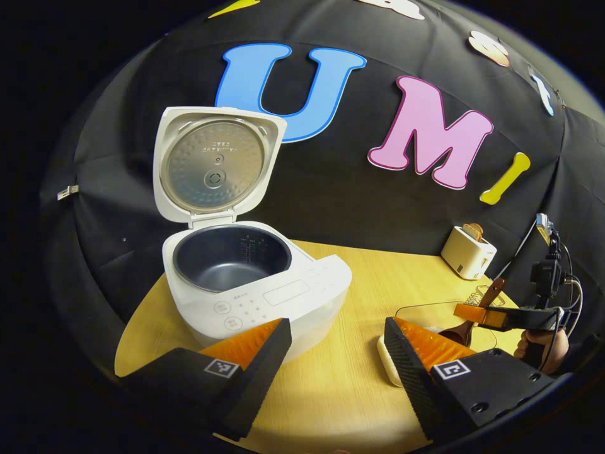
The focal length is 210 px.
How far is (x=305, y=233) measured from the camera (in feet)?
2.057

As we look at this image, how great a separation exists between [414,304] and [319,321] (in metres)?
0.373

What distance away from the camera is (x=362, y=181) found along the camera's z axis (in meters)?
0.501

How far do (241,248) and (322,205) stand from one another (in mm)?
257

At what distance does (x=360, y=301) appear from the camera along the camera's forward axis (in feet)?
1.471

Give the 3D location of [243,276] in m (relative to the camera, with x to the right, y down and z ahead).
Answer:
(-0.134, 0.122, 0.425)

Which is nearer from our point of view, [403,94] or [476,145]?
[403,94]

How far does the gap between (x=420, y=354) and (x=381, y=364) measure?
300 millimetres

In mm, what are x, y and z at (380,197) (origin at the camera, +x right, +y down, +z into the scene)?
(217, -98, 532)

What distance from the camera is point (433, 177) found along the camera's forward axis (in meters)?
0.471

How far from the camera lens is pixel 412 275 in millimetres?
576

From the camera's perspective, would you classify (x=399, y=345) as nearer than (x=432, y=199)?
Yes

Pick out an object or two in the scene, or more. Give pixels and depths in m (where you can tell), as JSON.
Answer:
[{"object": "white rice cooker", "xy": [264, 297], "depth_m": 0.194}, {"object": "spoon", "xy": [463, 333]}, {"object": "container", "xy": [433, 309], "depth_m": 0.416}]

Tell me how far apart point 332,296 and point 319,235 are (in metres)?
0.426

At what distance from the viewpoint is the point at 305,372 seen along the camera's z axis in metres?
0.256

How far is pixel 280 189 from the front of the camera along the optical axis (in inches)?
20.59

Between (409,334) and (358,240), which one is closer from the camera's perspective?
(409,334)

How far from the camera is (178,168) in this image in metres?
0.289
